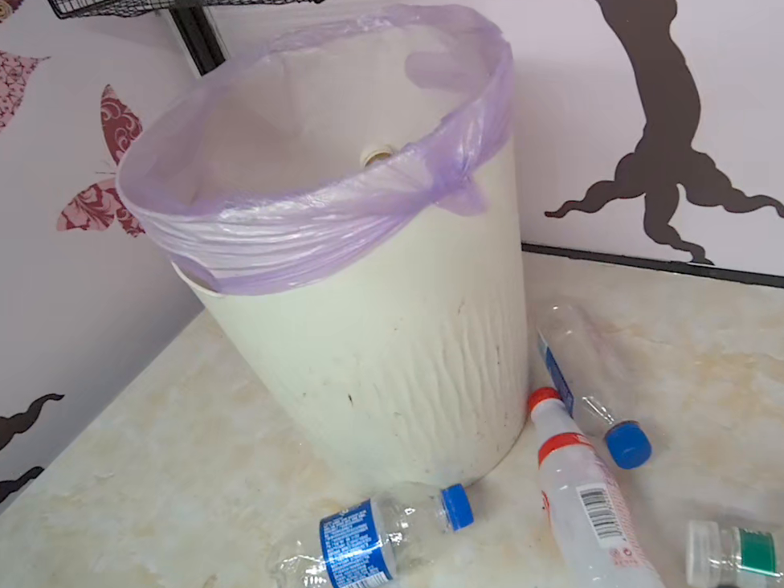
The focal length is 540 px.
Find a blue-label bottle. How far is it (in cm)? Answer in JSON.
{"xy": [357, 545], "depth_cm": 39.1}
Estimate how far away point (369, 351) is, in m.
0.330
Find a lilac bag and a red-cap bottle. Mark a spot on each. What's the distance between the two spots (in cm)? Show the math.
Lilac bag: at (322, 229), depth: about 26.5 cm
Red-cap bottle: at (598, 545), depth: about 34.9 cm
Difference in the image plane: about 24.2 cm
Depth difference = 34.9 - 26.5 = 8.4 cm
Straight-line distance = sqrt(difference in the image plane^2 + depth difference^2) = sqrt(24.2^2 + 8.4^2) = 25.6 cm
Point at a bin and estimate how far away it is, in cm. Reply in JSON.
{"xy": [381, 361], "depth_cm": 33.7}
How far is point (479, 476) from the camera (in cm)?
46.5
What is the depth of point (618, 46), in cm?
52.3
